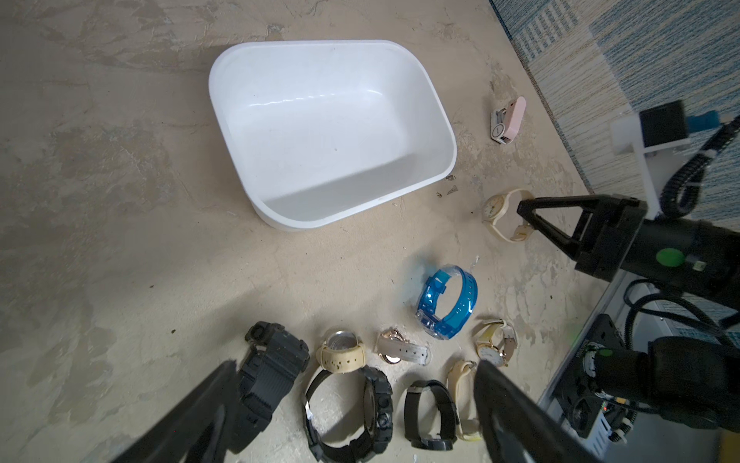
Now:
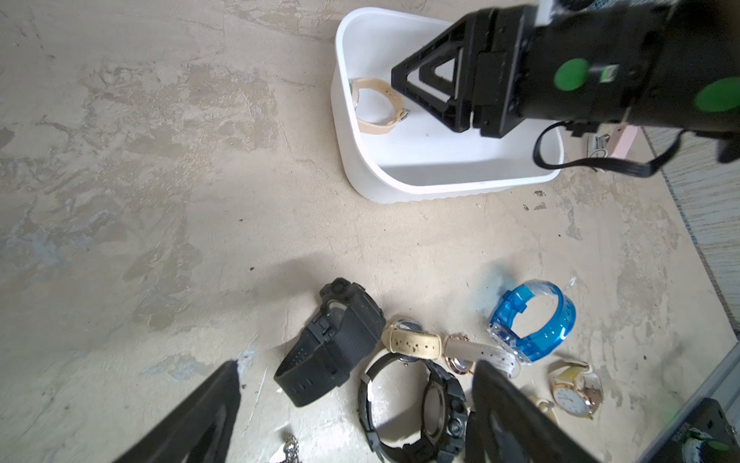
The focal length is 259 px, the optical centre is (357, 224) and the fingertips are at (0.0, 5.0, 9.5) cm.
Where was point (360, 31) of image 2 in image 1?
[240, 68]
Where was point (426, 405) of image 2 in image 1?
[365, 402]
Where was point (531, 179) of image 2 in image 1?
[436, 178]
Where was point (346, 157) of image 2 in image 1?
[251, 199]
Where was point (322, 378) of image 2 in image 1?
[245, 429]
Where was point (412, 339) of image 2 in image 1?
[335, 358]
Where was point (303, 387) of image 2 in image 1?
[237, 435]
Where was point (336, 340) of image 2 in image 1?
[254, 391]
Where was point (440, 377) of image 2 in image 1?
[369, 379]
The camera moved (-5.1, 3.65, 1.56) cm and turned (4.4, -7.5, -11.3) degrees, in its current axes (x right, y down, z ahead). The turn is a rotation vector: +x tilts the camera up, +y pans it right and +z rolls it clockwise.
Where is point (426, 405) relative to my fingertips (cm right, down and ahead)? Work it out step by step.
Same point in image 1: (365, 402)
Lens distortion: small
Corrected for the turn = (365, 402) rotated by (-4.4, 7.5, 11.3) degrees = (361, 435)
Parallax in x = 361 − 426 = -65 px
Pixels from centre = 361 − 357 = 4 px
Depth = (focal length × move right − pixels from centre × move ahead) / parallax = (259 × (-5.1) − 4 × 1.56) / (-65) = (-1320.9 − 6.24) / (-65) = -1327.14 / (-65) = 20.4 cm
Right of the camera ≈ 5.5 cm
Down from the camera ≈ 13.3 cm
From the fingertips = (right, down, depth) − fingertips = (5.5, 13.3, 20.4) − (0.0, 5.0, 9.5) = (5.5, 8.3, 10.9) cm
Is that point where the fingertips would close? no
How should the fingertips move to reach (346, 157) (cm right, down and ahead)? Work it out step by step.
Same point in image 1: (251, 199)
Lens distortion: small
Corrected for the turn = (251, 199) rotated by (-4.4, 7.5, 11.3) degrees = (294, 203)
Parallax in x = 294 − 346 = -52 px
Pixels from centre = 294 − 357 = -63 px
Depth = (focal length × move right − pixels from centre × move ahead) / parallax = (259 × (-5.1) − (-63) × 1.56) / (-52) = (-1320.9 − (-98.28)) / (-52) = -1222.62 / (-52) = 23.5 cm
Right of the camera ≈ -1.0 cm
Down from the camera ≈ -5.7 cm
From the fingertips = (right, down, depth) − fingertips = (-1.0, -5.7, 23.5) − (0.0, 5.0, 9.5) = (-1.0, -10.7, 14.0) cm
Is that point where the fingertips would close? no
